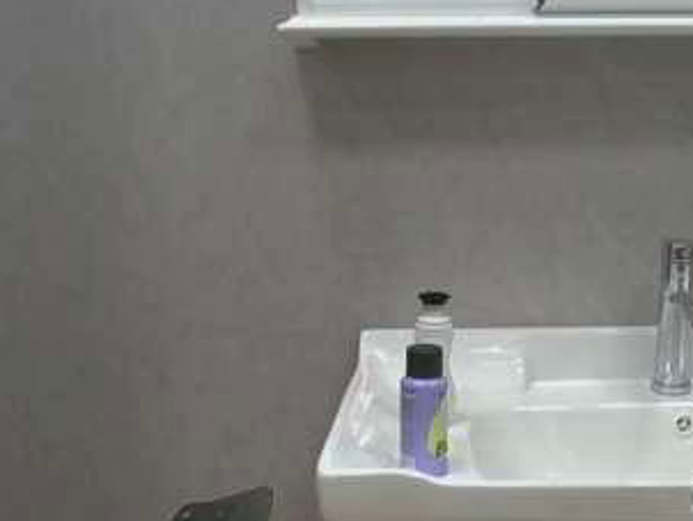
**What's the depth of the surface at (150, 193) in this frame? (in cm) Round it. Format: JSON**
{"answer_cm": 113}

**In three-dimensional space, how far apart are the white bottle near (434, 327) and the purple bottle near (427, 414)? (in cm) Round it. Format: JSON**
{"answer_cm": 12}

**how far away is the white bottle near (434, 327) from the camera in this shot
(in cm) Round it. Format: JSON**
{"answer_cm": 90}

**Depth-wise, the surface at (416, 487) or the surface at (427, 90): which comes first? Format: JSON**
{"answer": "surface at (416, 487)"}

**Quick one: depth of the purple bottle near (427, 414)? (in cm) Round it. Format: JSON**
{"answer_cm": 80}

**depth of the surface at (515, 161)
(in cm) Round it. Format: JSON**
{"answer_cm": 108}

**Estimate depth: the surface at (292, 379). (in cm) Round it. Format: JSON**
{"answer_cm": 114}

